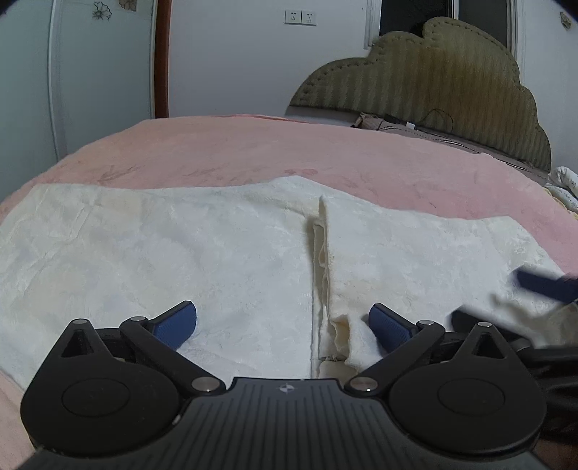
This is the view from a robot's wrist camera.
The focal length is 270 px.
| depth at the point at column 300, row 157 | 41 cm. |
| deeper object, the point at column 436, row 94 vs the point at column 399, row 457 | The point at column 436, row 94. |
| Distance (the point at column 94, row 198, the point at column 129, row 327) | 18 cm. |
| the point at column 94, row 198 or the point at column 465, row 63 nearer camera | The point at column 94, row 198. |
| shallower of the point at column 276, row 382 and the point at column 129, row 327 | The point at column 276, row 382. |
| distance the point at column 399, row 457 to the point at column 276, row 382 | 4 cm. |
